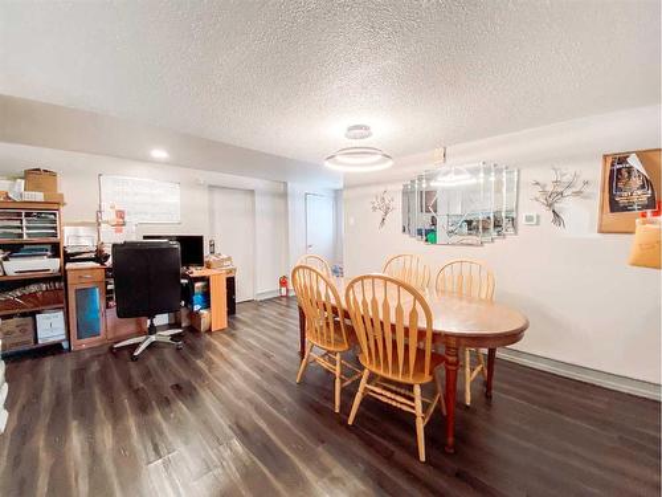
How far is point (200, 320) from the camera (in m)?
3.314
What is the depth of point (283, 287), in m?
5.074
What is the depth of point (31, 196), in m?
2.590
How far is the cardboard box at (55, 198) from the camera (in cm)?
271.1
